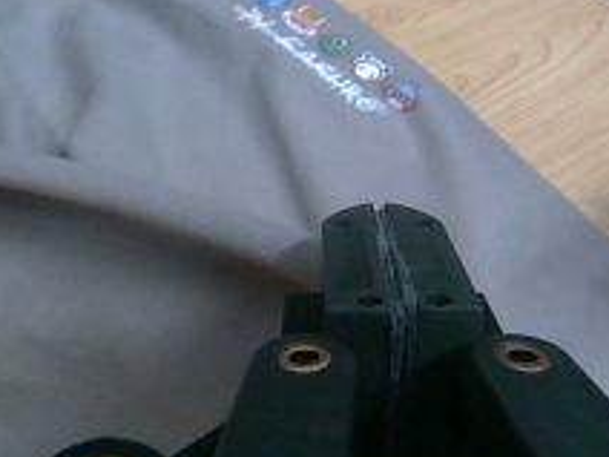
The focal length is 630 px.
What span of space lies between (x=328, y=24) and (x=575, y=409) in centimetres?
29.2

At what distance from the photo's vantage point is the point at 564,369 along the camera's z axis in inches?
2.77

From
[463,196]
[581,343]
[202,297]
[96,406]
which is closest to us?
[96,406]

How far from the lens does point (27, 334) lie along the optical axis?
18.8 centimetres

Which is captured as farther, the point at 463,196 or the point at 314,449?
the point at 463,196

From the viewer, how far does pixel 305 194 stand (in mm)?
252

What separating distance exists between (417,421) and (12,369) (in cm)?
14.3

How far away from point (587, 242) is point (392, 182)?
91mm

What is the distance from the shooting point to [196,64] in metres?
0.290

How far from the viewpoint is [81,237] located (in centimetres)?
20.8

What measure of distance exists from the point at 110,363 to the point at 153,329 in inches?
0.65

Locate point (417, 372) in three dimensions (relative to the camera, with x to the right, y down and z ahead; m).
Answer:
(0.015, 0.019, 0.083)

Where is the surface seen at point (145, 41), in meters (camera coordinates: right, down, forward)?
(-0.074, -0.086, 0.292)

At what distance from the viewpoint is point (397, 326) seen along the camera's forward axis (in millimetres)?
82

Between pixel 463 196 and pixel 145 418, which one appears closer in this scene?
pixel 145 418

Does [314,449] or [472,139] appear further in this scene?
[472,139]

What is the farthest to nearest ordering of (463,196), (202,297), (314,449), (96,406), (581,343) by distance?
1. (463,196)
2. (581,343)
3. (202,297)
4. (96,406)
5. (314,449)

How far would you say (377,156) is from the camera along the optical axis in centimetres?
27.6

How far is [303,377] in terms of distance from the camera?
0.069 m

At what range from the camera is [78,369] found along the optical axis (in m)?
0.187

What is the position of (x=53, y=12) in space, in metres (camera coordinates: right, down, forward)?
(-0.117, -0.100, 0.294)

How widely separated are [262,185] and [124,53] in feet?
0.303

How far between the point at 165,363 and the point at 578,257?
0.180 m
